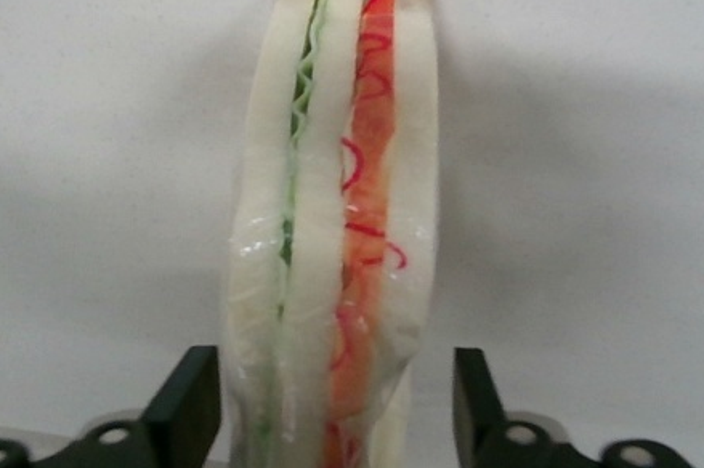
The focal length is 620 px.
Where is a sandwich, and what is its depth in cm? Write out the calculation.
Pixel: (335, 246)
Opposite edges: (227, 259), (434, 266)
Span in the image = sqrt((434 - 227)**2 + (266 - 259)**2) = 207 px
Real span ~ 4.6 cm
Distance from the camera = focal length * real span / span in the image = 620 * 4.6 / 207 = 13.8 cm
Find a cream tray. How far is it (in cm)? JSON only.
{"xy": [63, 101], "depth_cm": 20.3}
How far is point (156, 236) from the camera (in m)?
0.22
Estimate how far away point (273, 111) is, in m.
0.15
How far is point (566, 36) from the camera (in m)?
0.20
